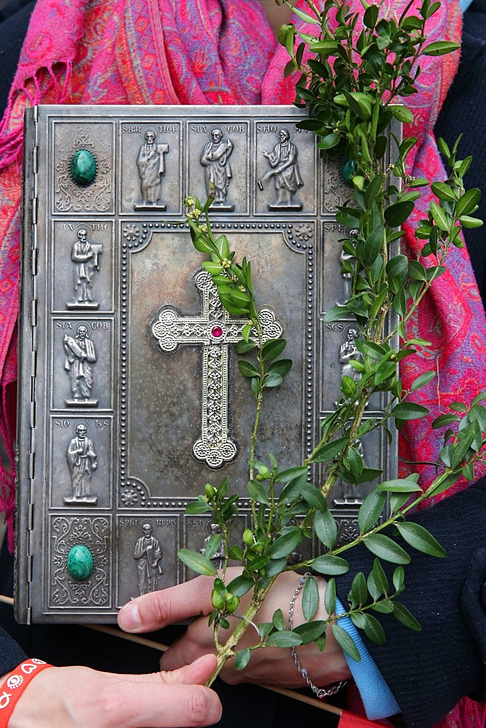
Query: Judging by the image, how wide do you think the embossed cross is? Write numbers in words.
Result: seven centimetres
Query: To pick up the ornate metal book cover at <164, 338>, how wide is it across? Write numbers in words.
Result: twenty-three centimetres
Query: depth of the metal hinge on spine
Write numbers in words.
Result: sixty centimetres
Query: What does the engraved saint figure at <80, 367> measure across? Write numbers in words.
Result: two centimetres
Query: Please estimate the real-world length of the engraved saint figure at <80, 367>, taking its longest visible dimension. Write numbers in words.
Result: five centimetres
